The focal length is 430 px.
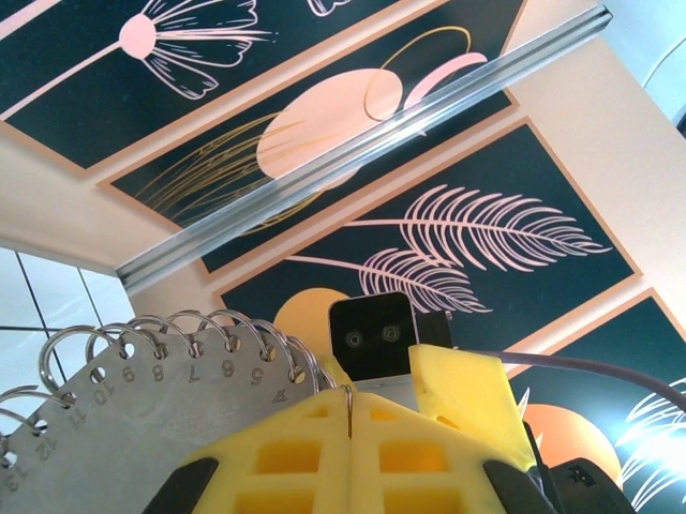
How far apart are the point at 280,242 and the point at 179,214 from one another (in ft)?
0.559

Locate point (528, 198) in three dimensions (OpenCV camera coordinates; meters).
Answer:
(0.319, -0.103, 0.716)

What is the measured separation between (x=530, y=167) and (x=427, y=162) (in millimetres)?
176

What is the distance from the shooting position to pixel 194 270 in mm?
734

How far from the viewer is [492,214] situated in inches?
28.20

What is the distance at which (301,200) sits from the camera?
74.1 centimetres

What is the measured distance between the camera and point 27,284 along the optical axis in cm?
45.1

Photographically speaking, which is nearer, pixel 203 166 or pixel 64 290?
pixel 64 290

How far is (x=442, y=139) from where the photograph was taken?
2.450 feet

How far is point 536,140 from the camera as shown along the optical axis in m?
0.733

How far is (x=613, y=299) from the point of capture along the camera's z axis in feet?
2.216

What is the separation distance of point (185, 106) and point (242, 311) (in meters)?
0.365

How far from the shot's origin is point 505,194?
2.365 ft

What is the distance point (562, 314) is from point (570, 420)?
0.534 ft

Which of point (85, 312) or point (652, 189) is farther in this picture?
point (652, 189)

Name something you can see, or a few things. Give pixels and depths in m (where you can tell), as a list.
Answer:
- numbered keyring plate (162, 407)
- rail (354, 162): 0.734 m

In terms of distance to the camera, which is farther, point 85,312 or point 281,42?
point 85,312

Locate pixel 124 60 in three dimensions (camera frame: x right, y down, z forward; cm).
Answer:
(-18.7, -17.2, 36.3)
